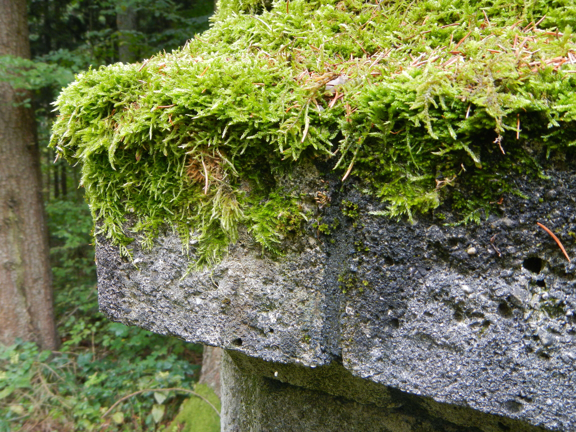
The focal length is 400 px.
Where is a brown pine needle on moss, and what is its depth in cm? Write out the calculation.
Pixel: (555, 240)
Edge pixels: (538, 222), (571, 261)
Apparent span = √((571 - 538)² + (261 - 222)²) = 51 px
Real span ≈ 1.7 cm
Depth = focal length × real span / apparent span = 400 × 1.7 / 51 = 13.3 cm
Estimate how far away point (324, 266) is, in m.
0.155
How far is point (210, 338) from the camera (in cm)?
16.8
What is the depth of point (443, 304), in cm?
14.1
